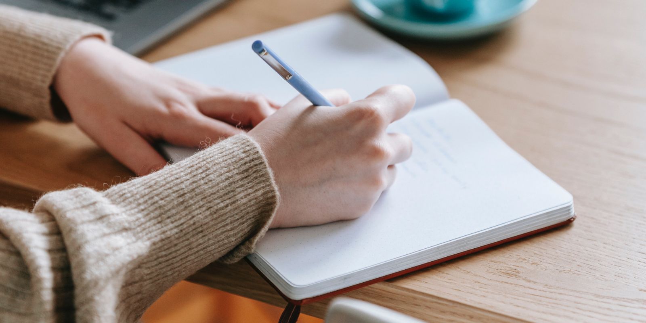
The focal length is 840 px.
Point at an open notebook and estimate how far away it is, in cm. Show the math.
Location: (425, 185)
Edge pixels: (205, 50), (506, 240)
Size in pixels = √((506 − 205)² + (240 − 50)²) = 356 px
True size ≈ 25.9 cm
Distance from the camera = focal length × true size / size in pixels = 840 × 25.9 / 356 = 61.1 cm
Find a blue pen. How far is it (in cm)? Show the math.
Location: (290, 75)
Edge pixels: (253, 43), (333, 106)
Size in pixels = √((333 − 253)² + (106 − 43)²) = 102 px
True size ≈ 6.9 cm
Distance from the camera = focal length × true size / size in pixels = 840 × 6.9 / 102 = 56.8 cm
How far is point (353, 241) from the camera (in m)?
0.567
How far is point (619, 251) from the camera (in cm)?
58.0
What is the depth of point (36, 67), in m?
0.680
